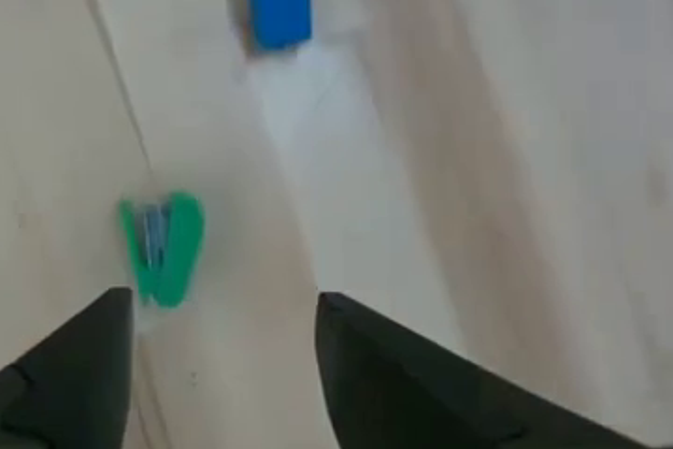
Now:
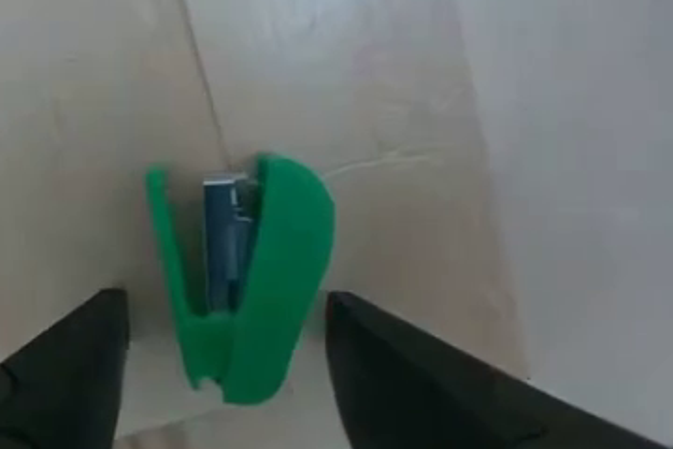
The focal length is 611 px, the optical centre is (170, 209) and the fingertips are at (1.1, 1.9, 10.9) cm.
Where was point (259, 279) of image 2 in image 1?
[172, 247]
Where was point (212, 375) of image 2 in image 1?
[152, 293]
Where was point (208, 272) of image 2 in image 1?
[149, 246]
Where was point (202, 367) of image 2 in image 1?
[147, 290]
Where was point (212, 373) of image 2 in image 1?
[152, 292]
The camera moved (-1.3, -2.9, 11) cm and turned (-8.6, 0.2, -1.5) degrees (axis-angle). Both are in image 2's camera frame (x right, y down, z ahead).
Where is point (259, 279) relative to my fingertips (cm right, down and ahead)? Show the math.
In image 1: (172, 247)
Lens distortion: small
Corrected for the turn = (172, 247) rotated by (8.6, -0.2, 1.5) degrees = (170, 155)
Parallax in y = 155 - 279 = -124 px
Pixels from centre = 155 - 209 = -54 px
Depth = (focal length × move down - pixels from centre × move ahead) / parallax = (611 × (-2.9) - (-54) × 11) / (-124) = (-1771.9 - (-594)) / (-124) = -1177.9 / (-124) = 9.5 cm
Right of the camera = (x - centre x) × depth / focal length = (259 - 170) × 9.5 / 611 = 1.4 cm
Down from the camera = (y - centre y) × depth / focal length = (279 - 209) × 9.5 / 611 = 1.1 cm
From the fingertips = (right, down, depth) - fingertips = (1.4, 1.1, 9.5) - (1.1, 1.9, 10.9) = (0.3, -0.8, -1.4) cm
Between the fingers? maybe
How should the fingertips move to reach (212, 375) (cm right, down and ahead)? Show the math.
In image 1: (152, 293)
Lens distortion: small
Corrected for the turn = (152, 293) rotated by (8.6, -0.2, 1.5) degrees = (149, 200)
Parallax in y = 200 - 375 = -175 px
Pixels from centre = 200 - 209 = -9 px
Depth = (focal length × move down - pixels from centre × move ahead) / parallax = (611 × (-2.9) - (-9) × 11) / (-175) = (-1771.9 - (-99)) / (-175) = -1672.9 / (-175) = 9.6 cm
Right of the camera = (x - centre x) × depth / focal length = (212 - 170) × 9.6 / 611 = 0.7 cm
Down from the camera = (y - centre y) × depth / focal length = (375 - 209) × 9.6 / 611 = 2.6 cm
From the fingertips = (right, down, depth) - fingertips = (0.7, 2.6, 9.6) - (1.1, 1.9, 10.9) = (-0.4, 0.7, -1.3) cm
Between the fingers? yes
